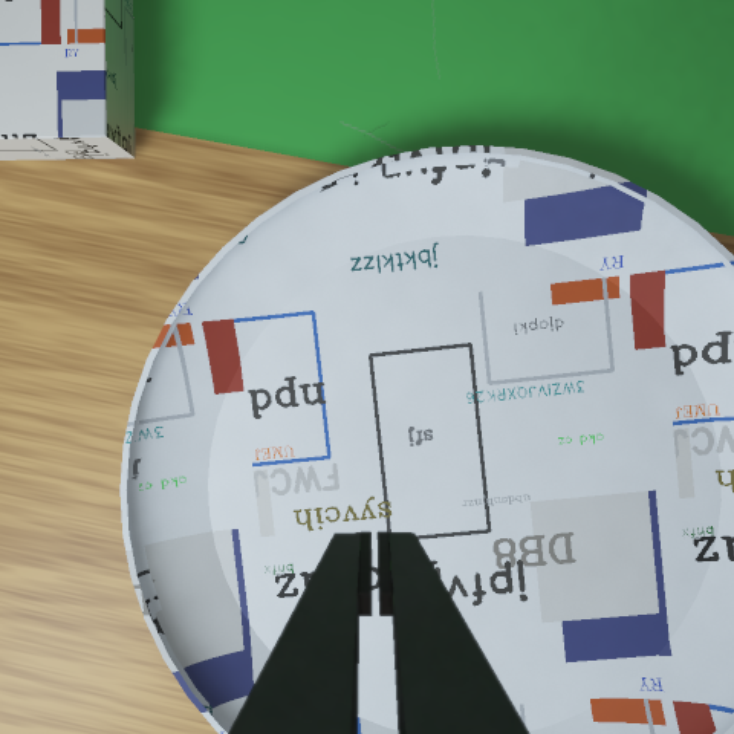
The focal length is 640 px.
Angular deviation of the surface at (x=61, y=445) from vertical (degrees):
90 deg
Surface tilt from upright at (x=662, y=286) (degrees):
68 deg
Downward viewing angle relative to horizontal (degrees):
87 deg
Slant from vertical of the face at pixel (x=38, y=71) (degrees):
90 deg
